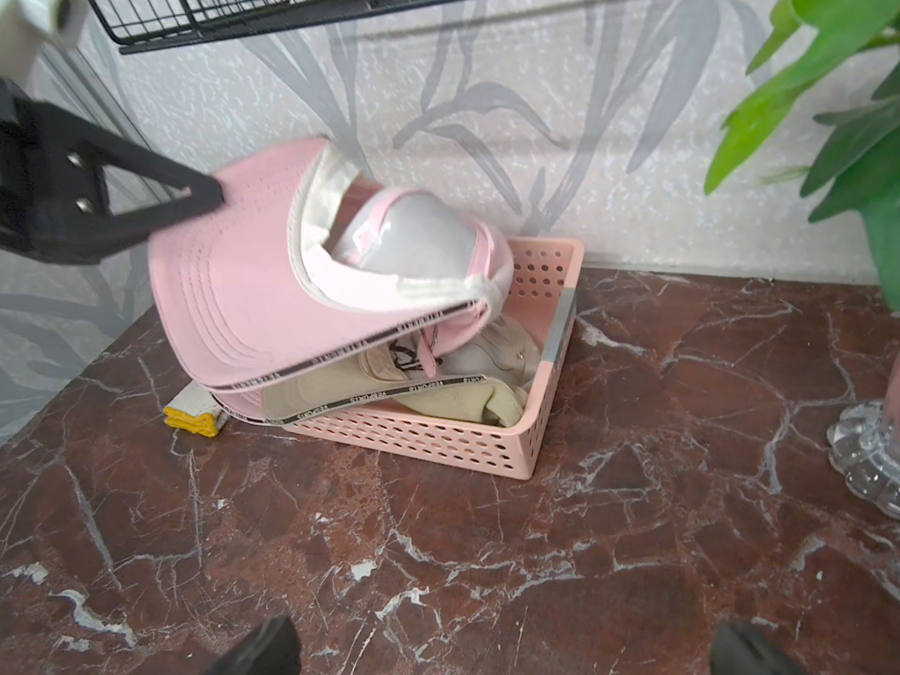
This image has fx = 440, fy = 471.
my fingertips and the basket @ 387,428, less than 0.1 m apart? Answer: no
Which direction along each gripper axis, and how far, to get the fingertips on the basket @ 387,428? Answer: 0.097 m to the left, 0.103 m down and 0.247 m forward
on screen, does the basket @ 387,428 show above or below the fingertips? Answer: above
